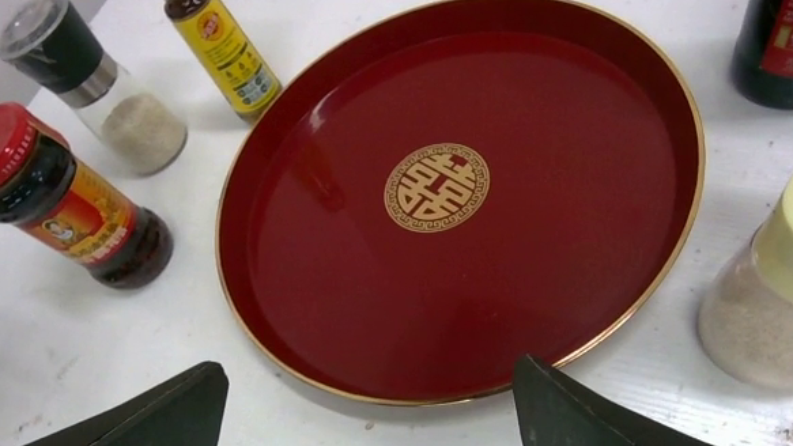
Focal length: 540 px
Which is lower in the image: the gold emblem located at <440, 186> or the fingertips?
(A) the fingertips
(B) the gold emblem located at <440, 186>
A
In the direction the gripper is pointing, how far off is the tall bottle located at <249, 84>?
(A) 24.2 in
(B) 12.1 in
B
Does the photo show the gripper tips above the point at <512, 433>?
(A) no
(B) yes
B
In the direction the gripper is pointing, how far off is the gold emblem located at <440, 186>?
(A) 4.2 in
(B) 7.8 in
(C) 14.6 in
B
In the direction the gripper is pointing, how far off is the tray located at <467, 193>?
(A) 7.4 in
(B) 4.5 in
A
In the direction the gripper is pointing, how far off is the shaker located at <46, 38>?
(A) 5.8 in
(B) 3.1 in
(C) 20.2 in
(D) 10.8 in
D
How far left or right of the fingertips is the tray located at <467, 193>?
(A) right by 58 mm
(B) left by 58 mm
A
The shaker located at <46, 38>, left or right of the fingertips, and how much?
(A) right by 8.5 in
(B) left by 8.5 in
B
